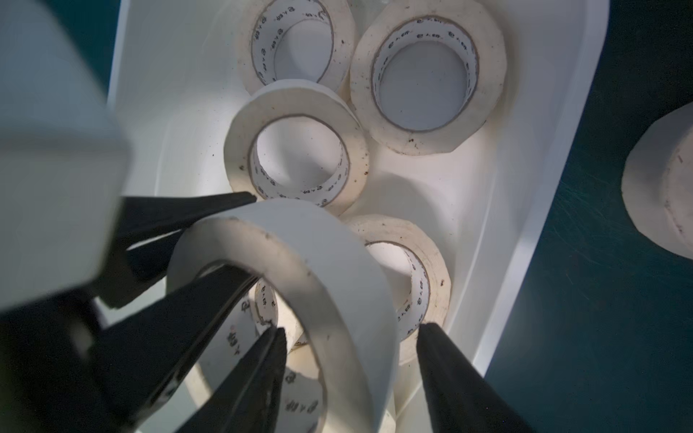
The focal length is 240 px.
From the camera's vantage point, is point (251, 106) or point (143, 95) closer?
point (251, 106)

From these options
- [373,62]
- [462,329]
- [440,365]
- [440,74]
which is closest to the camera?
[440,365]

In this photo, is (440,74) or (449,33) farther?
(440,74)

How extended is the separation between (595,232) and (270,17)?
33.5cm

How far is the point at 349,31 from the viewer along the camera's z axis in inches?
7.88

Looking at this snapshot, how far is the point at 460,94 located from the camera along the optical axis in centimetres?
21.6

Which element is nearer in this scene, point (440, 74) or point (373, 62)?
point (373, 62)

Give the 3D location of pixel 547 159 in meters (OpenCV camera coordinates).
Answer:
(0.113, -0.027, 0.135)

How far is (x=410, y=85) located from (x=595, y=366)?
0.29m

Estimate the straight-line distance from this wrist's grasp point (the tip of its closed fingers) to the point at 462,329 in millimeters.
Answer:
122

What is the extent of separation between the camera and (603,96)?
19.4 centimetres

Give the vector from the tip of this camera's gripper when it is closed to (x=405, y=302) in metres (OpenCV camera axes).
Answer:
(0.060, 0.034, 0.143)

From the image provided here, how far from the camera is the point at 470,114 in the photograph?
0.19 metres

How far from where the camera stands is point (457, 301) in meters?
0.19

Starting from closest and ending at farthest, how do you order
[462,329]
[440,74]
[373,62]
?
1. [462,329]
2. [373,62]
3. [440,74]

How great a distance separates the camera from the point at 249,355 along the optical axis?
7.6cm

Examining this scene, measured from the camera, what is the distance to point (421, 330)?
95 mm

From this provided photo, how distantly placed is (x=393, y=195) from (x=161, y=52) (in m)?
0.24

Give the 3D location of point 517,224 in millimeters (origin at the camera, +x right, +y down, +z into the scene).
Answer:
(105, 8, 148)

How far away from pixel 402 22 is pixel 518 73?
0.09 m

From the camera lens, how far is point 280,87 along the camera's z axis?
0.18 m

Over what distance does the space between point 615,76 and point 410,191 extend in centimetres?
17.6

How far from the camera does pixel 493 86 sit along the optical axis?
17.9 cm

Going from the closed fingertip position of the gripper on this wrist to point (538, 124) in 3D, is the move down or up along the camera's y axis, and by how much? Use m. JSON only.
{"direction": "up", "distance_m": 0.100}

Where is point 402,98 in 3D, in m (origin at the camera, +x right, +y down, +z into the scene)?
(0.055, -0.099, 0.228)

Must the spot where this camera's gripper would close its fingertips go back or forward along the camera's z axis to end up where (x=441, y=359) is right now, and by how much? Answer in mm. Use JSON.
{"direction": "back", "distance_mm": 20}

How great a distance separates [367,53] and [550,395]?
0.33 metres
